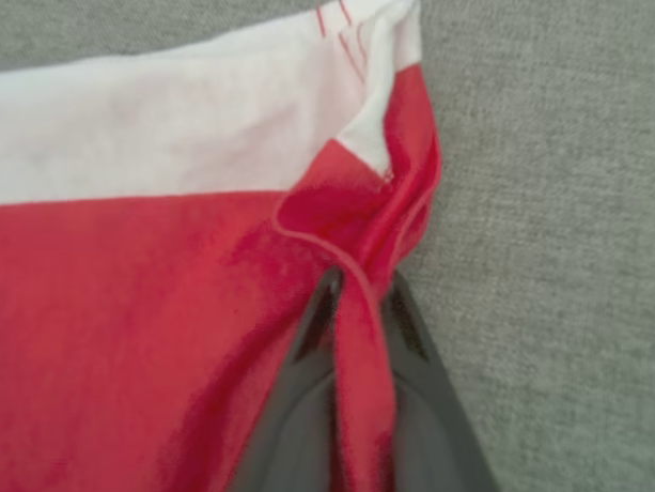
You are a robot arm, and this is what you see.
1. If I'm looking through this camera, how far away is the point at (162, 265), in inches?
around 3.8 in
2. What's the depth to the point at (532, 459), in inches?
around 3.3 in
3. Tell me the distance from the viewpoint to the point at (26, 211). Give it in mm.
around 104 mm
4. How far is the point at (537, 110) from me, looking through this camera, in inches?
around 4.2 in
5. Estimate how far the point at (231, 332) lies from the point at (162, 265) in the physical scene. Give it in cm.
around 1.9 cm
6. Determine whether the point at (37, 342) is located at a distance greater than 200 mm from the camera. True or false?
false
